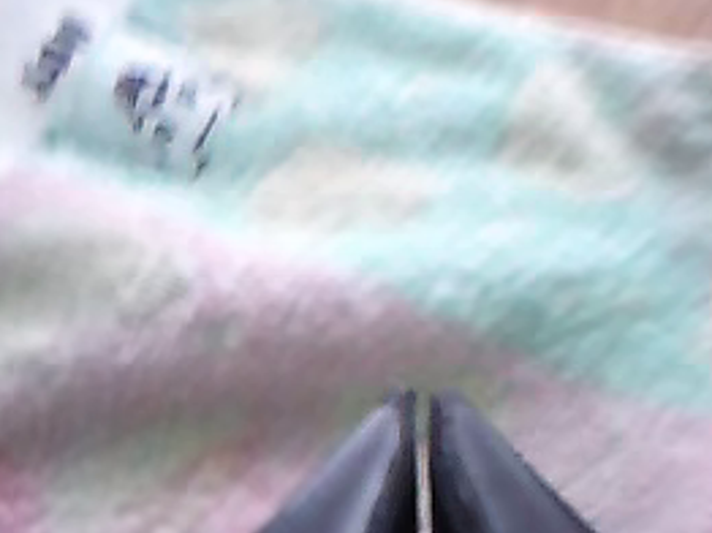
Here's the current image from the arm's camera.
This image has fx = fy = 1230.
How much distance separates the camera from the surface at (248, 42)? The photo places the surface at (248, 42) at a depth of 254 mm.
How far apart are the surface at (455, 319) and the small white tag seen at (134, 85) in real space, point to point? Measured point to point, the surface at (455, 319) and the small white tag seen at (134, 85) are 79 mm apart.
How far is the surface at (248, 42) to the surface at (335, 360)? The segment joining the surface at (248, 42) and the surface at (335, 360) has a length of 73 mm.
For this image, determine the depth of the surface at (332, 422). The distance between the lens and the surface at (332, 422) is 218 mm.
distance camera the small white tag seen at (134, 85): The range from the camera to the small white tag seen at (134, 85) is 243 mm.
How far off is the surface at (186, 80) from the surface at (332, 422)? The 3D distance between the surface at (332, 422) and the surface at (186, 80) comes to 77 mm.
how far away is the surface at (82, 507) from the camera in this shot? The photo places the surface at (82, 507) at a depth of 204 mm.
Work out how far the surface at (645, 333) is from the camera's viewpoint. The photo places the surface at (645, 333) at a depth of 239 mm.
